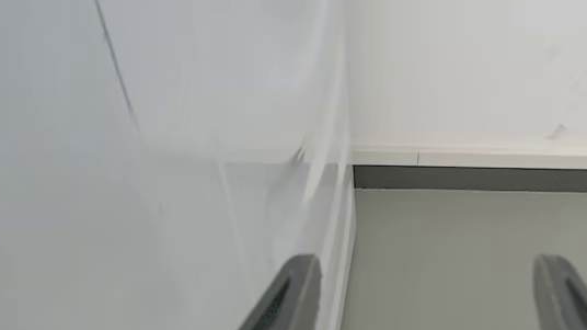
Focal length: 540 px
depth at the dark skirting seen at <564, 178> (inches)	31
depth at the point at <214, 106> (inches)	10
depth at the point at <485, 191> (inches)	33
